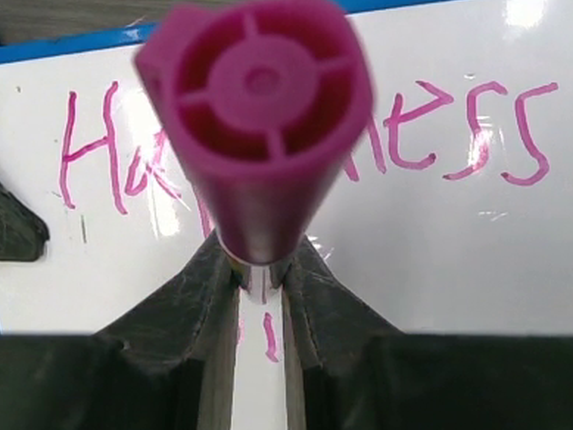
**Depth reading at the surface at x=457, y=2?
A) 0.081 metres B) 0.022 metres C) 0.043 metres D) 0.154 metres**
D)

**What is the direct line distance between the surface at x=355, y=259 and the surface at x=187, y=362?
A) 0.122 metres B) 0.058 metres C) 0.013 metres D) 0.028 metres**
A)

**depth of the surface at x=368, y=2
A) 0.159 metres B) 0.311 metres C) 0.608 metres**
A)

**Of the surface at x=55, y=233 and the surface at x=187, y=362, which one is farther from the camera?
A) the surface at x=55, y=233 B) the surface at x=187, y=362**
A)

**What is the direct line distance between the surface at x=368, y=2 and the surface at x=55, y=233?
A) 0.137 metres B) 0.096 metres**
A)

